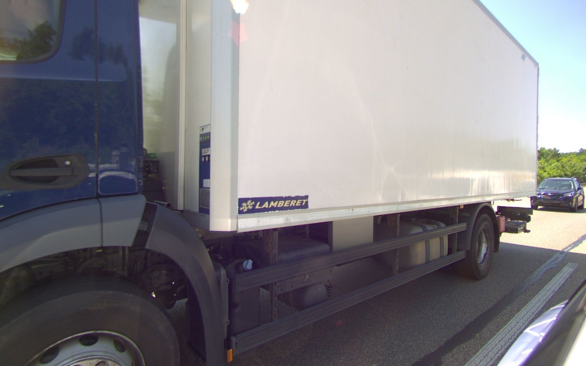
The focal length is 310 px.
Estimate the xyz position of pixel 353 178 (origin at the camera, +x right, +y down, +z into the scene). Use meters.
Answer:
(0.52, -0.04, 2.59)

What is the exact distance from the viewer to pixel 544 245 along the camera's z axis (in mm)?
7255

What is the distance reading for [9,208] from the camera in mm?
1267

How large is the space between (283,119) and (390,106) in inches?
55.6

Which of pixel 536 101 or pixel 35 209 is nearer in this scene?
pixel 35 209

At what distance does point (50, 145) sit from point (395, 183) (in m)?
2.64

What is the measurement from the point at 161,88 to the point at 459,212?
439 centimetres

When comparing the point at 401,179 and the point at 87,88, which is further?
the point at 401,179

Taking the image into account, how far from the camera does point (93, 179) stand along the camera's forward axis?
145 cm

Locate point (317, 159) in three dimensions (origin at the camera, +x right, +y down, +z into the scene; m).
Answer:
(0.17, -0.16, 2.14)

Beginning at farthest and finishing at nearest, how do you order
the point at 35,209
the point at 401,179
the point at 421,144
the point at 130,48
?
the point at 421,144 > the point at 401,179 > the point at 130,48 > the point at 35,209

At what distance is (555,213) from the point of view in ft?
45.7

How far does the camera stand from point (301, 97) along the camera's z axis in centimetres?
218

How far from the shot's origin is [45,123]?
1.34 metres

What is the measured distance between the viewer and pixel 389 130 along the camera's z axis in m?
2.93

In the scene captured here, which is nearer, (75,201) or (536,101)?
(75,201)

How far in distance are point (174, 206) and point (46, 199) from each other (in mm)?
1094

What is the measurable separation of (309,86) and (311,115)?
0.18m

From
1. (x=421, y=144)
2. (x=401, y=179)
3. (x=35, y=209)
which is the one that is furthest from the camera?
(x=421, y=144)

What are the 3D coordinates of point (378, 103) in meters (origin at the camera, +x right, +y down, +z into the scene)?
(0.78, -0.70, 2.79)

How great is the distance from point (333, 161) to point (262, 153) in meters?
0.63

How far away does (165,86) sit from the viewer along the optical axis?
5.47 ft

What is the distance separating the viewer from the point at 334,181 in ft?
7.78
